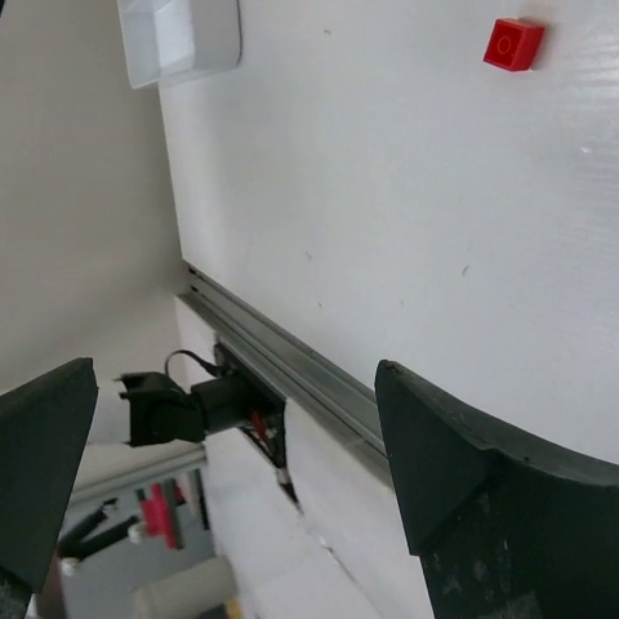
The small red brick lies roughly 6.6 inches from the fingertips.
